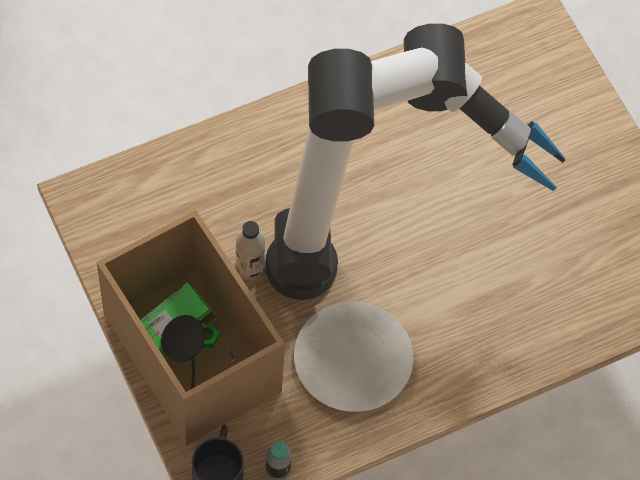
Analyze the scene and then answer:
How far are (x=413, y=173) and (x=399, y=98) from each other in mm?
607

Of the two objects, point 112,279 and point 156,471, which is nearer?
point 112,279

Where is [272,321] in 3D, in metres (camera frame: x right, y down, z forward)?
(-0.088, 0.150, 3.608)

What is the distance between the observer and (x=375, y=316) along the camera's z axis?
360.8cm

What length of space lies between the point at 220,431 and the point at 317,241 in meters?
0.377

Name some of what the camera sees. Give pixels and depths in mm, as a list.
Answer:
- bottle [278,461]: 3400 mm
- mug [218,459]: 3480 mm

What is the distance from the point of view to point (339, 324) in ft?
11.822

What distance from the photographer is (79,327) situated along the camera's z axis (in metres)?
4.309

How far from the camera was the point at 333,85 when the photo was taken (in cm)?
304.5

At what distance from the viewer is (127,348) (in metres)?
3.552

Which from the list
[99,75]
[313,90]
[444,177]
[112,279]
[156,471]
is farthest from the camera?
[99,75]

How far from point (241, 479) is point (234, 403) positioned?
5.29 inches

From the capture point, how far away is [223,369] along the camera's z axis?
3.559 metres

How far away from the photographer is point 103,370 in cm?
426.6

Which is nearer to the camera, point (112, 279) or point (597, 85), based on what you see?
point (112, 279)

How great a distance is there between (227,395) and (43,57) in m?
1.483

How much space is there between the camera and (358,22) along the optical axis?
4692 mm

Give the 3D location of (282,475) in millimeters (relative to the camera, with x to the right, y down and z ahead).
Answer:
(-66, 415, 3450)
